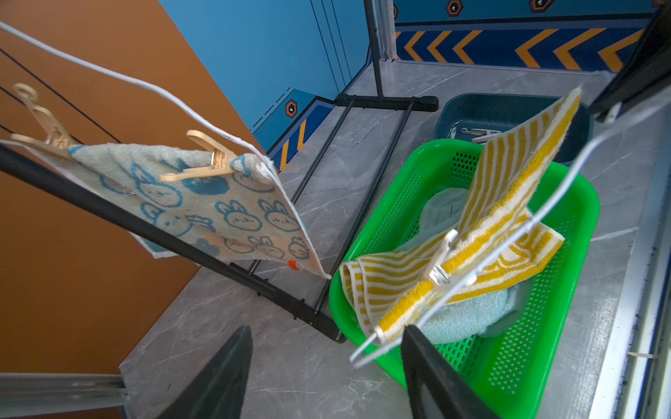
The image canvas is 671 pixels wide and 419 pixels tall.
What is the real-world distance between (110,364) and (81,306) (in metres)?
0.170

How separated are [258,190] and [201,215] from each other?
4.10 inches

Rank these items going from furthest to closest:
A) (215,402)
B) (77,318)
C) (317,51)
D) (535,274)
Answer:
(317,51)
(77,318)
(535,274)
(215,402)

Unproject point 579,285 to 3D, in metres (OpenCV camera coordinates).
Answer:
(0.379, 0.112, 0.355)

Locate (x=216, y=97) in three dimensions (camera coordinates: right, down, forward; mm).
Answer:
(-239, -215, 500)

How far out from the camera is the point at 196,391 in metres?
0.062

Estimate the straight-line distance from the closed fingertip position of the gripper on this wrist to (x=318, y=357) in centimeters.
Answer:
38.1

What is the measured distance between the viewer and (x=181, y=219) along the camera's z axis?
0.986 ft

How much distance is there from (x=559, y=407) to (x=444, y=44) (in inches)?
33.86

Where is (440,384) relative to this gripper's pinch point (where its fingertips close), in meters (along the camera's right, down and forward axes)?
(0.033, -0.001, -0.026)

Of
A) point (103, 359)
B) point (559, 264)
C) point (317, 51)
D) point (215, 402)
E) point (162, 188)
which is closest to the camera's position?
point (215, 402)

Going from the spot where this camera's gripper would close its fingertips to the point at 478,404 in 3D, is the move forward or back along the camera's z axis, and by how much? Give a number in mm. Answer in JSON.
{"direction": "back", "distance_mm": 34}

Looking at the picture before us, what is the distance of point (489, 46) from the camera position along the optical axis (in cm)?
68.4

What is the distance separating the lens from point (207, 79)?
475 mm

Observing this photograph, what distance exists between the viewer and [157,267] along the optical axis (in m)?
0.527

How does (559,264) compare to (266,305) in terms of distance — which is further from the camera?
(266,305)

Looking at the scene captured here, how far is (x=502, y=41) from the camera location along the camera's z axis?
65.7 centimetres

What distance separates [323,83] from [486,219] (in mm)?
650

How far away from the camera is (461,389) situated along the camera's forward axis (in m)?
0.065

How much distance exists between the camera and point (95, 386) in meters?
0.497

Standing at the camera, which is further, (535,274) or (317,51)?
(317,51)

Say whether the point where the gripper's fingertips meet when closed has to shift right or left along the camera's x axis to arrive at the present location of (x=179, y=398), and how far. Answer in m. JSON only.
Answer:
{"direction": "left", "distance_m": 0.039}

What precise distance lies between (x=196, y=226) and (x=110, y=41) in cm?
30.5

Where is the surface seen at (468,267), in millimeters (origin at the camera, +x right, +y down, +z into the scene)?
(118, 49, 199)

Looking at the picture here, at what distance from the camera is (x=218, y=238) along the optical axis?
1.143 feet

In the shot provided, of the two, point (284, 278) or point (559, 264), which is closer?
point (559, 264)

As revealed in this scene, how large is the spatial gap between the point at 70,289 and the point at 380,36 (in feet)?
3.419
